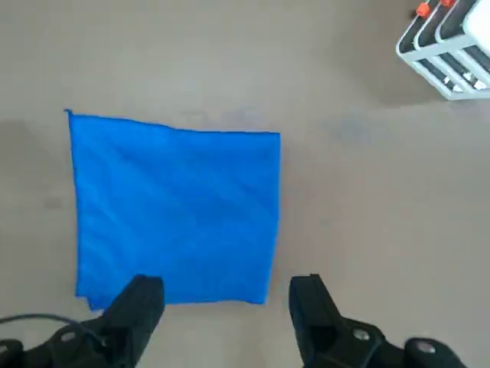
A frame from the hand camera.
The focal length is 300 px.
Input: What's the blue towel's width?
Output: around 14.6 in
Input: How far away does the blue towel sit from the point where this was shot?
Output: around 21.8 in
